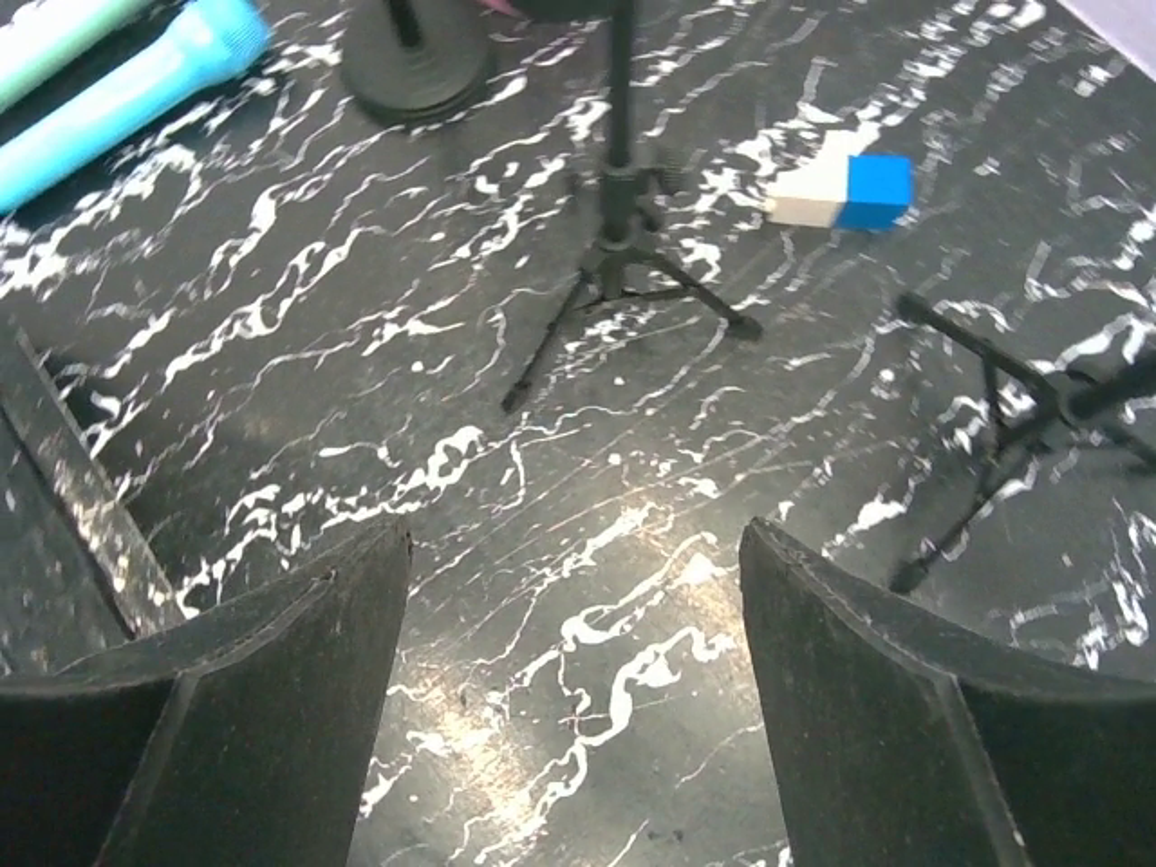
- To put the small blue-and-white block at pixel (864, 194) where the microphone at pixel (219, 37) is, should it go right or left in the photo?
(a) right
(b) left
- (b)
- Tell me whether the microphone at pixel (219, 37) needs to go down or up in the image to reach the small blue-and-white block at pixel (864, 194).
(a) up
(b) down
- (b)
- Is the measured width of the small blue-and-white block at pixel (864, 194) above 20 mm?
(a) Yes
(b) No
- (a)
